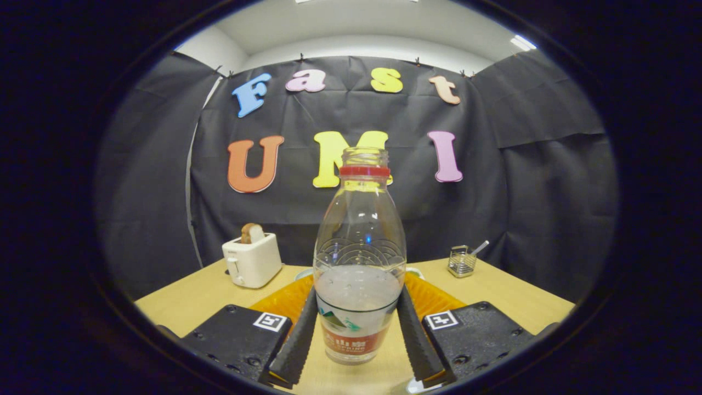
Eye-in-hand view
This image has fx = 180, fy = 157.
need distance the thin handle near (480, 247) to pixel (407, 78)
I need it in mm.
about 1122 millimeters
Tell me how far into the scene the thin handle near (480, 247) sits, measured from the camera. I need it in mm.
about 476 millimeters
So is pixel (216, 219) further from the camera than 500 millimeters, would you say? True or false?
true
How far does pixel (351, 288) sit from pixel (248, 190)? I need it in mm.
about 803 millimeters
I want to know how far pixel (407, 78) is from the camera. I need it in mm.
about 812 millimeters
